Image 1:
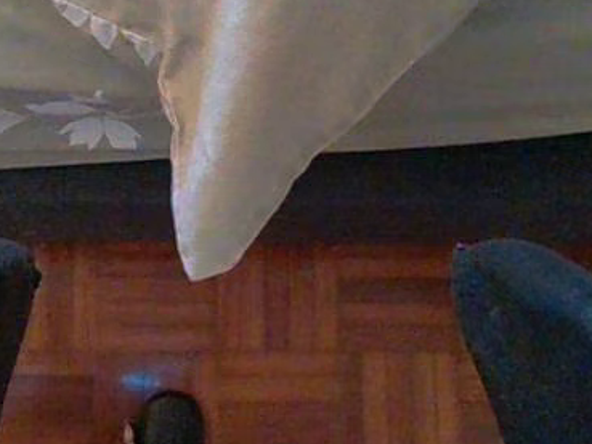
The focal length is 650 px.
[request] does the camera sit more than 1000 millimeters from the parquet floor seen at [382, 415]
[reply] No
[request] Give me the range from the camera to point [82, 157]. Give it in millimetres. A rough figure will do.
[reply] Around 415 millimeters
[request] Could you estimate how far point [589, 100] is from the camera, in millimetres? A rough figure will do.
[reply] Around 394 millimeters
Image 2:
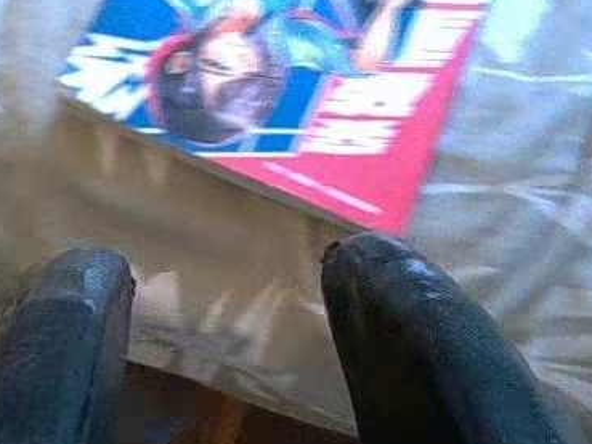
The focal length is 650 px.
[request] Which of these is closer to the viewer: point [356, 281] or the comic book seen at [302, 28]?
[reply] Point [356, 281]
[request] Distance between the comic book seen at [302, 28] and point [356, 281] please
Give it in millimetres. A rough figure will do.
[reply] Around 199 millimeters
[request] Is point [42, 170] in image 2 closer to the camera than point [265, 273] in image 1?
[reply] Yes
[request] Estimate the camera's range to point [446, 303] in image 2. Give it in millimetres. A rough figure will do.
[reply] Around 75 millimeters
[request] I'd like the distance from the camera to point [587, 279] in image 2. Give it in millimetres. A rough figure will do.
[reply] Around 286 millimeters
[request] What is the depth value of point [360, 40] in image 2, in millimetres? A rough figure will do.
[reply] Around 273 millimeters
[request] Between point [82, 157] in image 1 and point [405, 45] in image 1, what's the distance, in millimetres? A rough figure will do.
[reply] Around 273 millimeters
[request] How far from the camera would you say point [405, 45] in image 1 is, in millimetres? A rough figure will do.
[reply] Around 204 millimeters
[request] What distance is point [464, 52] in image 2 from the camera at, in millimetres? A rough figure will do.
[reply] Around 281 millimeters
